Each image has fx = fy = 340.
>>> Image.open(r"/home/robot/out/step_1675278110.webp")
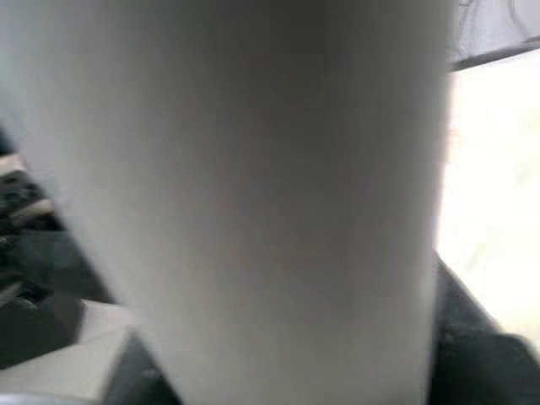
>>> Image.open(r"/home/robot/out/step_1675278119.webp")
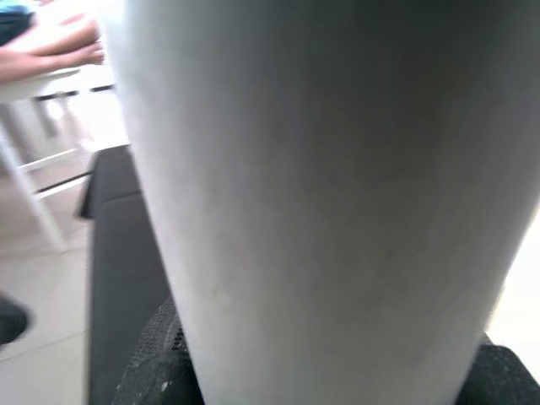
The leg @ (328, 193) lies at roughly 4.0 cm from the camera.
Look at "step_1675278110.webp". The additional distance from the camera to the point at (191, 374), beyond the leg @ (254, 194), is 2.0 cm.
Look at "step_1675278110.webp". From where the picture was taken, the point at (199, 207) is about 4.1 cm away.
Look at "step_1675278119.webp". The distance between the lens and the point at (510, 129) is 3.9 cm.
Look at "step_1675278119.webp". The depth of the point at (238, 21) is 3.3 cm.
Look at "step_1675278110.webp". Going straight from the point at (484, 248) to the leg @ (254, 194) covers 22.4 cm.
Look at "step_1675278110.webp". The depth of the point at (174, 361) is 6.0 cm.
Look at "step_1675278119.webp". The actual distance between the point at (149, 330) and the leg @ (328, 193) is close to 4.8 cm.
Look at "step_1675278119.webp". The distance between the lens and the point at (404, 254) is 4.3 cm.
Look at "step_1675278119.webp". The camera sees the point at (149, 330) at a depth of 6.6 cm.
